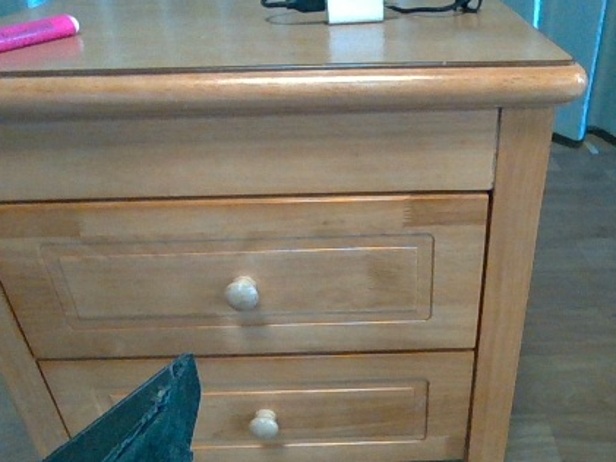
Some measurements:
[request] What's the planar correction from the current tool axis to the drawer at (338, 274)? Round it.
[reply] left by 4 centimetres and down by 18 centimetres
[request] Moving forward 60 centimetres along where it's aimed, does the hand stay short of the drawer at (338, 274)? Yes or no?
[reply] no
